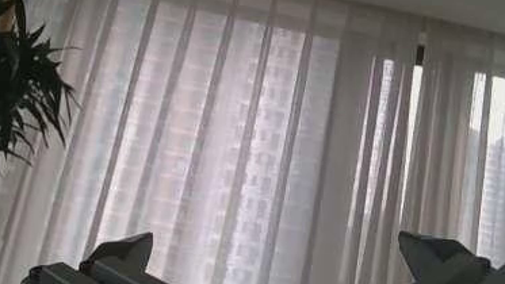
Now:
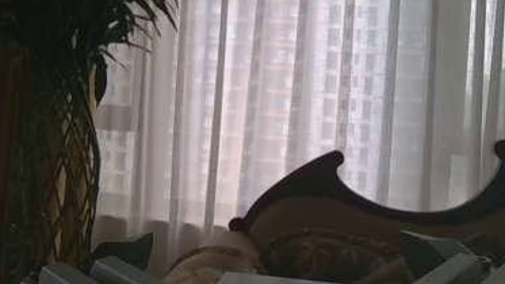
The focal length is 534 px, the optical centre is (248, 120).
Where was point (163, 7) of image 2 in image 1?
[55, 120]
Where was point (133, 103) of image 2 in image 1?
[3, 210]
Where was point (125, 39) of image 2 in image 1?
[5, 148]
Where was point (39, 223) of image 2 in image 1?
out of view
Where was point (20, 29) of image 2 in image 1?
out of view
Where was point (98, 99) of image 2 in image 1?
out of view
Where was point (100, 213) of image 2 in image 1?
out of view
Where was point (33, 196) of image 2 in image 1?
out of view
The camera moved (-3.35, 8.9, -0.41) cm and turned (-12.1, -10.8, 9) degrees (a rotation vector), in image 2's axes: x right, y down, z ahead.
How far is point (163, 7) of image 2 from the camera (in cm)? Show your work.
Same point in image 1: (55, 120)
Lens distortion: small
Corrected for the turn = (55, 120) rotated by (12.1, 10.8, -9) degrees = (154, 30)
Disparity in y = 30 - 7 = 23 px
Pixels from centre = 30 - 120 = -90 px
Depth = (focal length * move down - pixels from centre * move ahead) / disparity = (534 * 8.9 - (-90) * (-0.41)) / 23 = (4752.6 - 36.9) / 23 = 4715.7 / 23 = 205.0 cm
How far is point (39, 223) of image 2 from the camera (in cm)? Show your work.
Same point in image 1: out of view, so can't triangulate
Depth ≈ 186.4 cm
